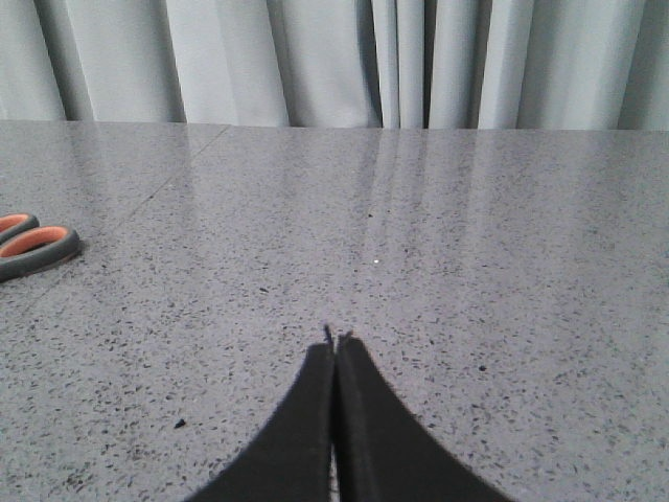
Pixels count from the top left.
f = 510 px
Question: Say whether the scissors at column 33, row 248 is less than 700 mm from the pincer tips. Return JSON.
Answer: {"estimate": true}

